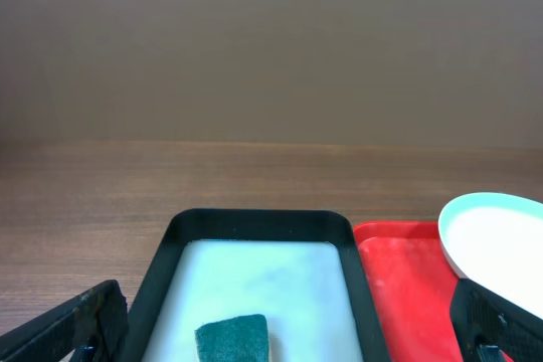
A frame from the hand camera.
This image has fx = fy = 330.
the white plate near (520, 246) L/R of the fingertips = right
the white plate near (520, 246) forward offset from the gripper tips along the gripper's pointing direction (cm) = 22.9
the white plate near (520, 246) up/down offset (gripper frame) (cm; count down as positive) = 15.7
